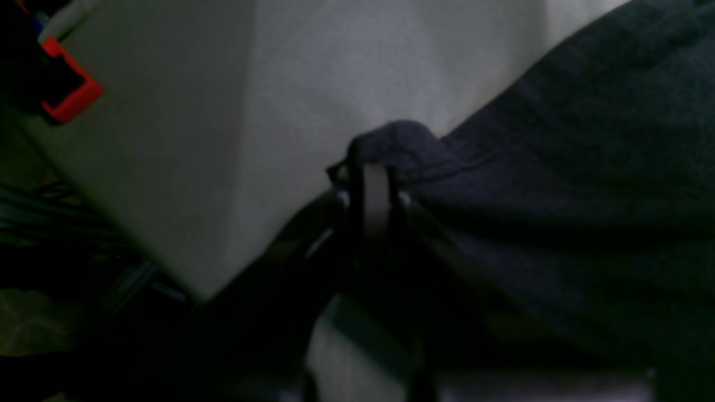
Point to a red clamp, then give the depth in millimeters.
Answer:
(71,92), 158 millimeters

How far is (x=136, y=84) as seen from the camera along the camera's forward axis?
169 millimetres

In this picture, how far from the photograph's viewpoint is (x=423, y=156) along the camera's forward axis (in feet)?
0.506

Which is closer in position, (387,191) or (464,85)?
(387,191)

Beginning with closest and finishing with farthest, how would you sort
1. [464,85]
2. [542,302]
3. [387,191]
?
[387,191] → [542,302] → [464,85]

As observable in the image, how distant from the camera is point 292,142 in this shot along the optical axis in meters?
0.163

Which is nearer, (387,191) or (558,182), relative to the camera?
(387,191)

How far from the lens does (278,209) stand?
15.3 cm

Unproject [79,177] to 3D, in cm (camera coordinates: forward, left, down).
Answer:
(15.4, 14.6, -1.4)

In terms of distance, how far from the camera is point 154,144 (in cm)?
16.0

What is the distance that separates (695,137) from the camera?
17.3cm

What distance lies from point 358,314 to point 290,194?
68 mm

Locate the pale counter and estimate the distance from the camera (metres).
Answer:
[223,111], 0.166 metres

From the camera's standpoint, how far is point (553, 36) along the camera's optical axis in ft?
0.615

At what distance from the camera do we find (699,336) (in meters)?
0.143

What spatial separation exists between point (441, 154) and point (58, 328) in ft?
3.412

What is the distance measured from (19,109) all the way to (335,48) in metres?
0.178

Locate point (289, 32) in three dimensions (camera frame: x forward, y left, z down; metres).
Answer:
(0.181, 0.044, -0.104)

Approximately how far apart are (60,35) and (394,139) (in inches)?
8.19
